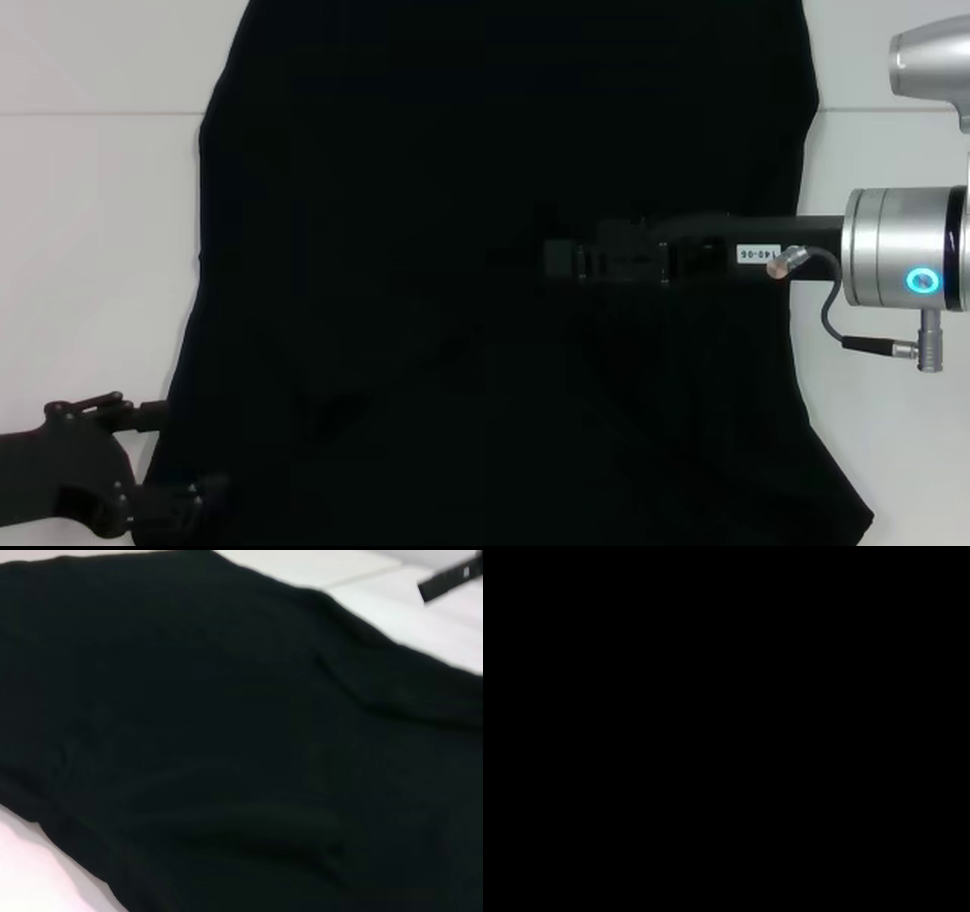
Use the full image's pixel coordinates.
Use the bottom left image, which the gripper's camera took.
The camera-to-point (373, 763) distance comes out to 0.351 metres.
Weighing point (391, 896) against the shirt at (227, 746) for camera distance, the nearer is point (391, 896).
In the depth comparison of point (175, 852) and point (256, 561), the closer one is point (175, 852).
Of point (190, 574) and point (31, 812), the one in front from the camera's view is point (31, 812).
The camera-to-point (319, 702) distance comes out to 0.415 metres.
